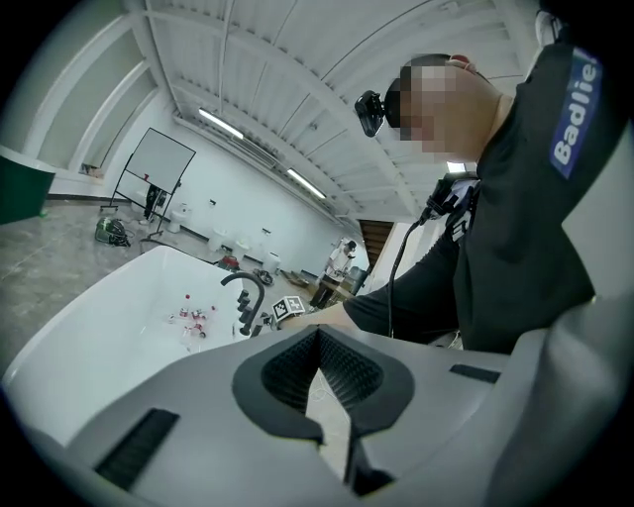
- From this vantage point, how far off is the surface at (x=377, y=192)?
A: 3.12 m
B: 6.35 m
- A: 3.12 m
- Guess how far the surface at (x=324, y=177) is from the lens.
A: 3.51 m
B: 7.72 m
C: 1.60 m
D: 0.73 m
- A: 3.51 m
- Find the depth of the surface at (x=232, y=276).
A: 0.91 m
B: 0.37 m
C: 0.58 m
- C: 0.58 m
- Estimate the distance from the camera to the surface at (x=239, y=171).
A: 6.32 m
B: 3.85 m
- B: 3.85 m
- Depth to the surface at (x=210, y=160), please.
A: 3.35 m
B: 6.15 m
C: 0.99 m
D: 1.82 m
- A: 3.35 m
